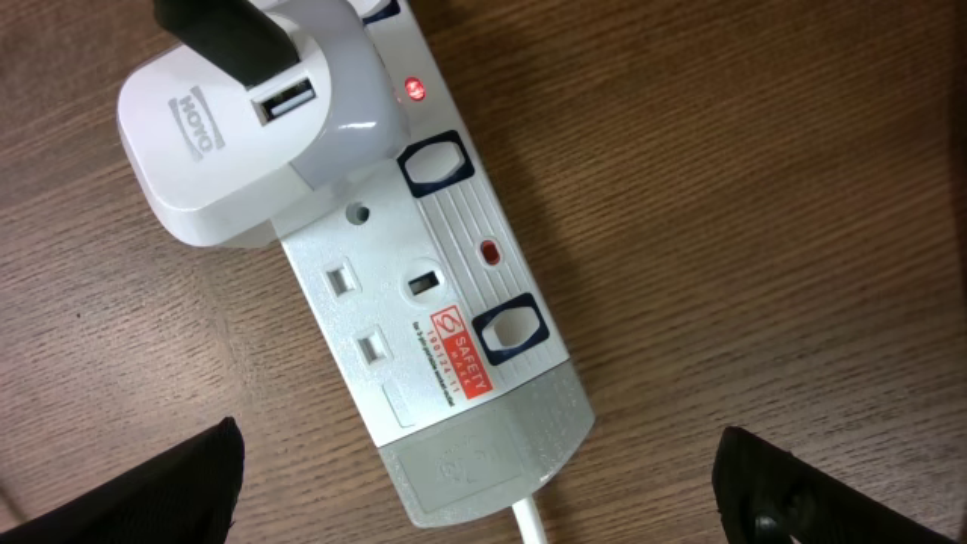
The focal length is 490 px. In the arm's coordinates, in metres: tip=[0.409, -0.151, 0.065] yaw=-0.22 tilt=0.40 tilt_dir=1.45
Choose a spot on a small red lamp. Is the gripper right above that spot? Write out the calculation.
Small red lamp: pixel (411, 88)
Going straight down, the gripper lands at: (486, 382)
Offset right in the picture ≈ -0.023 m
Offset up in the picture ≈ 0.089 m
Picture right, in the arm's axes = (cos(yaw), sin(yaw)) = (cos(-0.22), sin(-0.22)) = (0.976, -0.218)
Picture up, in the arm's axes = (-sin(yaw), cos(yaw)) = (0.218, 0.976)
Move = offset right × picture right + offset up × picture up = -0.023 × (0.976, -0.218) + 0.089 × (0.218, 0.976) = (-0.003, 0.092) m
Goal = tip + move = (0.409, -0.151) + (-0.003, 0.092) = (0.406, -0.059) m
Distance to move = √((-0.003)² + 0.092²) = 0.092 m
Lined up (within 0.02 m)? 0.092 ≥ 0.02, so no
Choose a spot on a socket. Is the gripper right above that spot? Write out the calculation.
Socket: pixel (438, 302)
Going straight down, the gripper lands at: (486, 382)
Offset right in the picture ≈ -0.015 m
Offset up in the picture ≈ 0.024 m
Picture right, in the arm's axes = (cos(yaw), sin(yaw)) = (cos(-0.22), sin(-0.22)) = (0.976, -0.218)
Picture up, in the arm's axes = (-sin(yaw), cos(yaw)) = (0.218, 0.976)
Move = offset right × picture right + offset up × picture up = -0.015 × (0.976, -0.218) + 0.024 × (0.218, 0.976) = (-0.009, 0.027) m
Goal = tip + move = (0.409, -0.151) + (-0.009, 0.027) = (0.400, -0.124) m
Distance to move = √((-0.009)² + 0.027²) = 0.028 m
Lined up (within 0.02 m)? 0.028 ≥ 0.02, so no
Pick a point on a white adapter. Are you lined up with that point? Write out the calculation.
White adapter: pixel (242, 136)
Going straight down, the gripper lands at: (486, 382)
Offset right in the picture ≈ -0.056 m
Offset up in the picture ≈ 0.065 m
Picture right, in the arm's axes = (cos(yaw), sin(yaw)) = (cos(-0.22), sin(-0.22)) = (0.976, -0.218)
Picture up, in the arm's axes = (-sin(yaw), cos(yaw)) = (0.218, 0.976)
Move = offset right × picture right + offset up × picture up = -0.056 × (0.976, -0.218) + 0.065 × (0.218, 0.976) = (-0.040, 0.076) m
Goal = tip + move = (0.409, -0.151) + (-0.040, 0.076) = (0.369, -0.075) m
Distance to move = √((-0.040)² + 0.076²) = 0.086 m
Lined up (within 0.02 m)? 0.086 ≥ 0.02, so no
